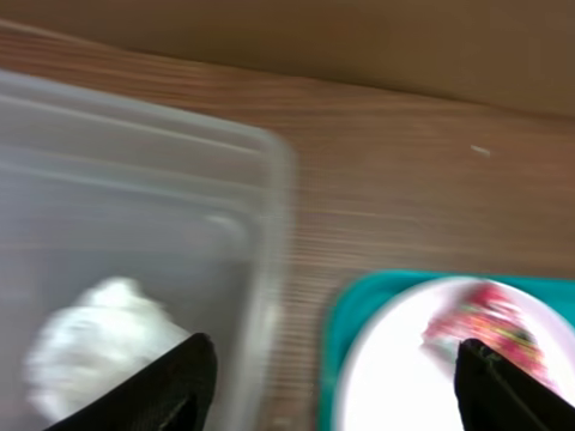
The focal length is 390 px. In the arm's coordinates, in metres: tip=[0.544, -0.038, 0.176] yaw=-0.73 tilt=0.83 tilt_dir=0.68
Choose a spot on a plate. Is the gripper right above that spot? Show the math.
Plate: at (397, 396)
Where the gripper would land: (288, 360)
Gap right in the picture ≈ 0.072 m
Gap up in the picture ≈ -0.022 m
Picture right, in the arm's axes = (cos(yaw), sin(yaw)) = (cos(-0.73), sin(-0.73)) = (0.745, -0.667)
Picture up, in the arm's axes = (-sin(yaw), cos(yaw)) = (0.667, 0.745)
Move = gap right × picture right + gap up × picture up = 0.072 × (0.745, -0.667) + (-0.022) × (0.667, 0.745) = (0.039, -0.064) m
New position = tip + move = (0.544, -0.038) + (0.039, -0.064) = (0.583, -0.102) m
Distance to move = √(0.039² + (-0.064)²) = 0.075 m
Lined up (within 0.02 m)? 0.075 ≥ 0.02, so no
